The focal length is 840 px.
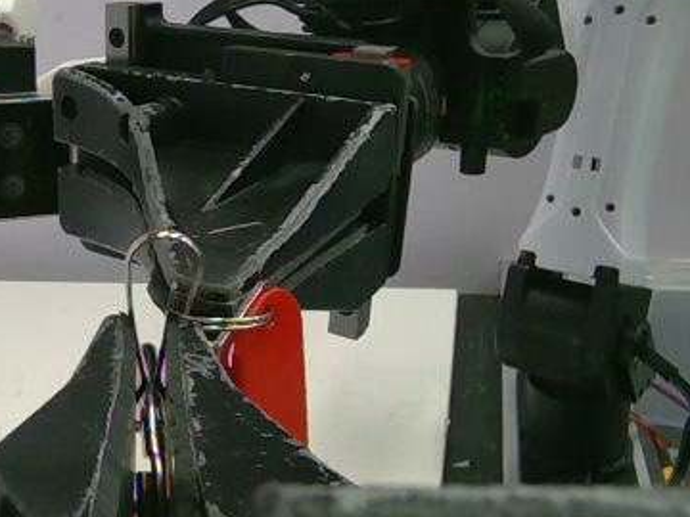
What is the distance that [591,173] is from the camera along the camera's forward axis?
505 mm

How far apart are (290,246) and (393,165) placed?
5.3 centimetres

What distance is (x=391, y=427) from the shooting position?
25.30 inches

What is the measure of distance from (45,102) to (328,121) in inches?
4.36

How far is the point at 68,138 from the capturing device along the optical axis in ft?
0.759

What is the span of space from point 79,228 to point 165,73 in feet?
0.175

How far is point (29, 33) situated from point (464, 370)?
20.09 inches

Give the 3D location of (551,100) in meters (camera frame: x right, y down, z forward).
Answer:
(0.074, -0.059, 0.328)

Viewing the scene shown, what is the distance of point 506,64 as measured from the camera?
0.314 metres

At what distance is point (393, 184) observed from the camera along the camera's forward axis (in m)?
0.214

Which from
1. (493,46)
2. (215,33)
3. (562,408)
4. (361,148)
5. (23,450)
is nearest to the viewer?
(23,450)

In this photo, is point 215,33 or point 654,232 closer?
point 215,33

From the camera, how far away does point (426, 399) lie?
2.218ft

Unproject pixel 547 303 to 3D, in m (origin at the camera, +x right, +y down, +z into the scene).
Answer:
(0.118, 0.027, 0.540)

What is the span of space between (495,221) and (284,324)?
0.721 m

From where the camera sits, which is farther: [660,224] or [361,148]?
[660,224]

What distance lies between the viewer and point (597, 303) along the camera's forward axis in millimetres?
525

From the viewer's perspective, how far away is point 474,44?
1.026 feet

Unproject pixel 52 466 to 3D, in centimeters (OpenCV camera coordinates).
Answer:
(-2.8, 2.0, 7.7)

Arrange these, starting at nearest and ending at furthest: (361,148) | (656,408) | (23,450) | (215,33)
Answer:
1. (23,450)
2. (361,148)
3. (215,33)
4. (656,408)

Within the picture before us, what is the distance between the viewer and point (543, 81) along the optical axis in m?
0.323

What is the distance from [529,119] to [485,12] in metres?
0.043

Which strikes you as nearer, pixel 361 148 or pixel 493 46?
pixel 361 148
